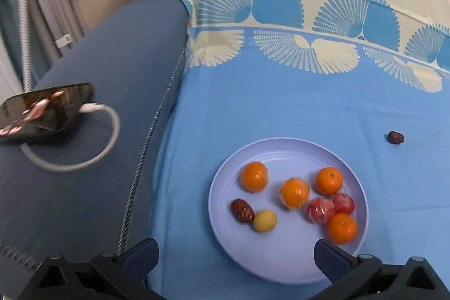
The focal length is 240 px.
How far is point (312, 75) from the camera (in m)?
0.463
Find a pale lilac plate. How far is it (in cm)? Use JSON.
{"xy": [277, 267], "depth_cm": 25.9}
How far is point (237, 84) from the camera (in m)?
0.449
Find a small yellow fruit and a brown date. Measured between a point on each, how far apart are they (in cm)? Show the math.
Small yellow fruit: pixel (264, 221), depth ~ 27.1 cm
Brown date: pixel (242, 211), depth ~ 28.1 cm
Difference in the image plane ~ 2.8 cm
Depth difference = 28.1 - 27.1 = 1.0 cm
Straight-line distance = sqrt(difference in the image plane**2 + depth difference**2) = sqrt(2.8**2 + 1.0**2) = 3.0 cm
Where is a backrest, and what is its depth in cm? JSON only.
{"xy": [310, 16], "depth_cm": 48.3}
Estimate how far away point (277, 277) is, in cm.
24.3
